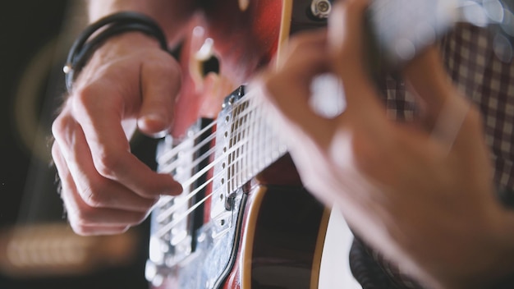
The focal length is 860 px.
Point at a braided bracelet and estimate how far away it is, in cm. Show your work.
Location: (103, 34)
Endpoints: (62, 68), (149, 17)
Apparent size = √((149 − 62)² + (68 − 17)²) = 101 px
Actual size ≈ 7.0 cm
Depth = focal length × actual size ÷ apparent size = 860 × 7.0 ÷ 101 = 59.6 cm
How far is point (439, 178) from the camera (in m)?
0.367
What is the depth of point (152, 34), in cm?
61.5
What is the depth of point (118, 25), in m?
0.601
